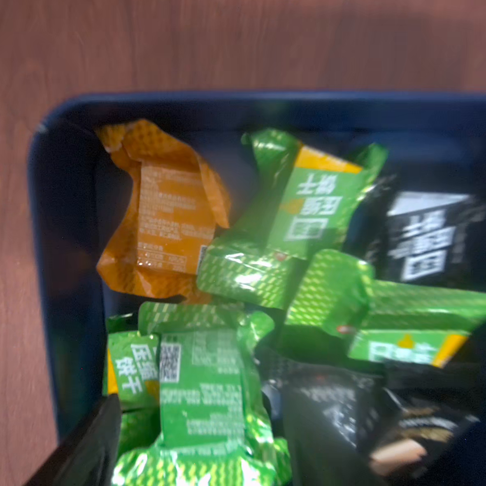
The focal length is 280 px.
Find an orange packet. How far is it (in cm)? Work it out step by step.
Location: (178, 205)
Edges: (162, 131), (163, 297)
Size in pixels = √((163 − 162)² + (297 − 131)²) = 166 px
Physical size ≈ 6.8 cm
Depth = focal length × physical size ÷ size in pixels = 280 × 6.8 ÷ 166 = 11.5 cm
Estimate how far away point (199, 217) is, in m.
0.122
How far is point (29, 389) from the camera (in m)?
0.156
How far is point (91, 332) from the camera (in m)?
0.129
